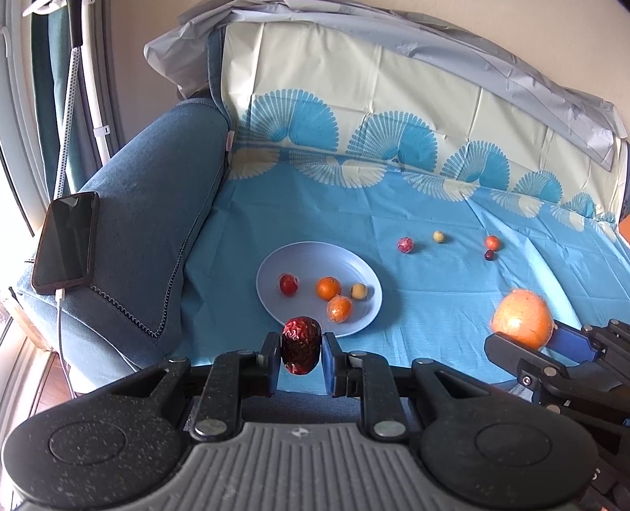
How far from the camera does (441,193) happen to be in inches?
31.22

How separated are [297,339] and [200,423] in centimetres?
8.3

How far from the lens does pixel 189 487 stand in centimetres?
3.8

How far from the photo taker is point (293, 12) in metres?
0.574

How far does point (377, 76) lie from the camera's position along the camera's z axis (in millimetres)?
691

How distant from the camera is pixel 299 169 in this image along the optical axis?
0.783 meters

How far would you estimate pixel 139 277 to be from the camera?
0.324 m

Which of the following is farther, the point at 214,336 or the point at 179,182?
the point at 179,182

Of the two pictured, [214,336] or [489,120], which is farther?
[489,120]

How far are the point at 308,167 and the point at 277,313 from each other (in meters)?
0.483

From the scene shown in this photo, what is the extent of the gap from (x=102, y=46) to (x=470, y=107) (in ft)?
3.861

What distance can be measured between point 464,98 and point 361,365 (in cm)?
89.3

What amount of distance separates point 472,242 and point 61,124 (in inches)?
43.83

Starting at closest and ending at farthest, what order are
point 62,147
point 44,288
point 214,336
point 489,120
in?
point 44,288 < point 214,336 < point 62,147 < point 489,120

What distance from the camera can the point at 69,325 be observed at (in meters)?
0.238

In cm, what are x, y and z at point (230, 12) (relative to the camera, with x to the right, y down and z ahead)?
(-20.5, -62.5, 56.7)

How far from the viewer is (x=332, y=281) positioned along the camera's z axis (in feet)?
1.537

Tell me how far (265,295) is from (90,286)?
0.253m

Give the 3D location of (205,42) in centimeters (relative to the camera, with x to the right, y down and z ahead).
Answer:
(-27.6, -56.2, 61.4)

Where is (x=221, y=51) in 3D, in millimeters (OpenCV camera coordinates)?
(-235, -534, 635)

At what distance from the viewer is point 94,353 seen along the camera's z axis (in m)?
0.275

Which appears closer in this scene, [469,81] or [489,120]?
[469,81]

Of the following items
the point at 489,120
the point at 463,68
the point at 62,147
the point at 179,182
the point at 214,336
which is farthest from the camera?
the point at 489,120
